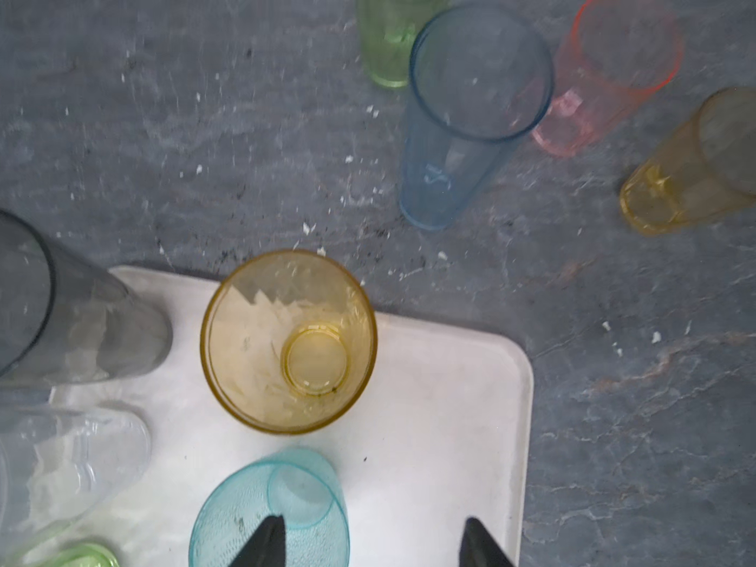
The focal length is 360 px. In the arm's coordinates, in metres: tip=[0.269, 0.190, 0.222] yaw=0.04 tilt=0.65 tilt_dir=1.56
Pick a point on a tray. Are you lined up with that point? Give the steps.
Tray: pixel (425, 450)
Where the gripper would land, going straight down: (358, 441)
Gap right in the picture ≈ 0.056 m
Gap up in the picture ≈ -0.007 m
Picture right, in the arm's axes = (cos(yaw), sin(yaw)) = (cos(0.04), sin(0.04)) = (0.999, 0.040)
Picture up, in the arm's axes = (-sin(yaw), cos(yaw)) = (-0.040, 0.999)
Move = gap right × picture right + gap up × picture up = 0.056 × (0.999, 0.040) + (-0.007) × (-0.040, 0.999) = (0.056, -0.005) m
Goal = tip + move = (0.269, 0.190) + (0.056, -0.005) = (0.325, 0.185) m
Length of the move = √(0.056² + (-0.005)²) = 0.056 m
Lined up (within 0.02 m)? 0.056 ≥ 0.02, so no
